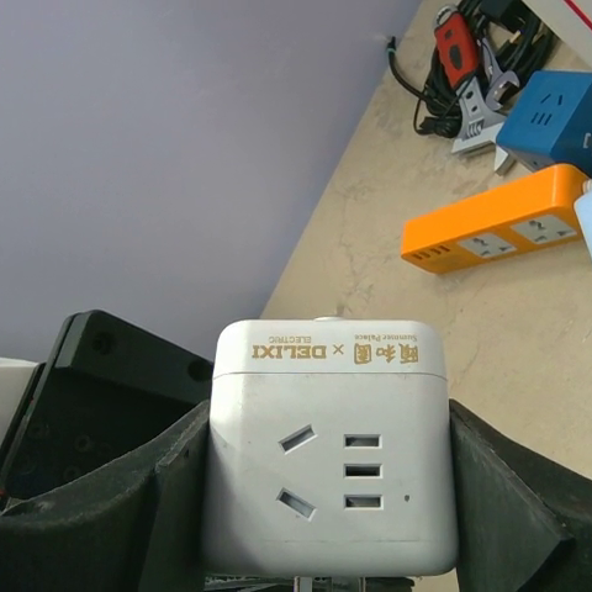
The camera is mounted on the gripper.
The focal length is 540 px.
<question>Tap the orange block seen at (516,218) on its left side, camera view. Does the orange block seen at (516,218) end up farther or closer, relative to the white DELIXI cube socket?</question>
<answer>Farther</answer>
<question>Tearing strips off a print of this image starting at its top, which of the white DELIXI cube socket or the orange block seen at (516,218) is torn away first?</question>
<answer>The orange block</answer>
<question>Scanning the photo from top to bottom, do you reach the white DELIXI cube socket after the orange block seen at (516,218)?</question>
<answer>Yes</answer>
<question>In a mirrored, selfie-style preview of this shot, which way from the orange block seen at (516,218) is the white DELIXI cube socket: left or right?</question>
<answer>Right</answer>
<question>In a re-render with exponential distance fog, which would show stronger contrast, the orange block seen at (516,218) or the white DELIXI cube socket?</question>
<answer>The white DELIXI cube socket</answer>
